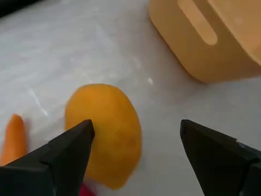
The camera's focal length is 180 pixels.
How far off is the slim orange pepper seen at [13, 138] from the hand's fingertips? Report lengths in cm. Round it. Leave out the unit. 9
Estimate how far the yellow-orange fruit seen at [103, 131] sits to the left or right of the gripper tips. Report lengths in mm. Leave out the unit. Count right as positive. -20
